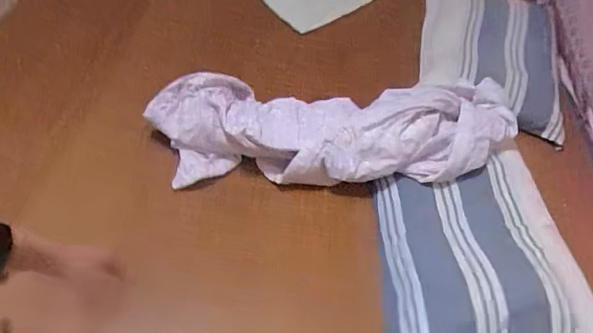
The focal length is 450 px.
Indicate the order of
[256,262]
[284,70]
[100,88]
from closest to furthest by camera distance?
1. [256,262]
2. [100,88]
3. [284,70]

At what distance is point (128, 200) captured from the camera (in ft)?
3.706

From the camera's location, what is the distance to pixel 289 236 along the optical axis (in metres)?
1.102

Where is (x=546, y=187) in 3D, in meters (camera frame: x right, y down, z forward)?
(0.747, 0.062, 1.344)

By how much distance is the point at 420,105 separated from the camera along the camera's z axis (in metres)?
1.127

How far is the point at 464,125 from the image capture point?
1.155 metres

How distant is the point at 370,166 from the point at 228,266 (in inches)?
16.20

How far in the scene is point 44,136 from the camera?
1.234 m

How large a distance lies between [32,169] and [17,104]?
0.665 feet

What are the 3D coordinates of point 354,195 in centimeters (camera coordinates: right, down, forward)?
(14.6, 7.3, 113.1)

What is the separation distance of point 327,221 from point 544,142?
693 millimetres

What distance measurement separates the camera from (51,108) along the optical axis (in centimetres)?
125.6

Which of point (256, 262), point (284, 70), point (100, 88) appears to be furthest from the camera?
point (284, 70)

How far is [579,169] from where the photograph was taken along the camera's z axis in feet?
4.194

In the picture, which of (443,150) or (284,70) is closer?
(443,150)

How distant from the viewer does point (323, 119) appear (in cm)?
112.1

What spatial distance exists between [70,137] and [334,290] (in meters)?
0.825

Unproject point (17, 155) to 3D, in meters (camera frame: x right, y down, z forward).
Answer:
(-0.766, -0.030, 1.236)

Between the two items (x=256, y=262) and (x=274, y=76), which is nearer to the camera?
(x=256, y=262)

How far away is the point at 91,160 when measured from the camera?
1167 millimetres

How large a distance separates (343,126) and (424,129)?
0.200 m

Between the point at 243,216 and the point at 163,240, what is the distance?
198 mm

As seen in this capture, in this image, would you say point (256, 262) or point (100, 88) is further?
point (100, 88)
